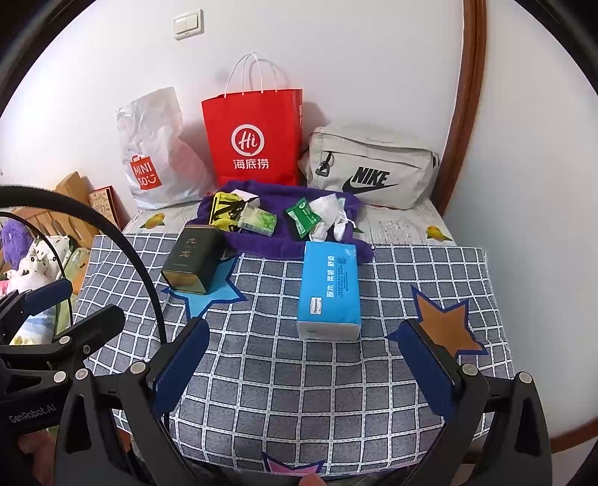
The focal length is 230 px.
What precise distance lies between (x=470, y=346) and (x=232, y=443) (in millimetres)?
397

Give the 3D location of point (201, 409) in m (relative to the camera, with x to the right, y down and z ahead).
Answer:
(-0.142, 0.215, 0.244)

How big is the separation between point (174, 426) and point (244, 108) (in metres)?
0.621

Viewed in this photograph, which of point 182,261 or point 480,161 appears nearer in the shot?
point 182,261

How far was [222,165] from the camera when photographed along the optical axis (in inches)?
21.97

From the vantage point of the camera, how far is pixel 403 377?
0.895 ft

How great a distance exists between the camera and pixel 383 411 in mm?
243

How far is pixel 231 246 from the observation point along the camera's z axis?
0.443m

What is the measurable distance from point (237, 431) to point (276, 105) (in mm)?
600

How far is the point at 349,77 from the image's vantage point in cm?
47.9

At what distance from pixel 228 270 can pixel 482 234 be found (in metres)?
0.671

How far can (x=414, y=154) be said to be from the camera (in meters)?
0.512

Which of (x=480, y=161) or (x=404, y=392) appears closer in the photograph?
(x=404, y=392)

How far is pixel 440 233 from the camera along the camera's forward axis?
514mm

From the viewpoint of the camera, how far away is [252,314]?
35.5cm

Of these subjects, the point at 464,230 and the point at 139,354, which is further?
the point at 464,230

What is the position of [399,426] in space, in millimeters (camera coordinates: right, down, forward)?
(129, 230, 226)

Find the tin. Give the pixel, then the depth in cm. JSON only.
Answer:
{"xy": [192, 261], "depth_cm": 35.5}
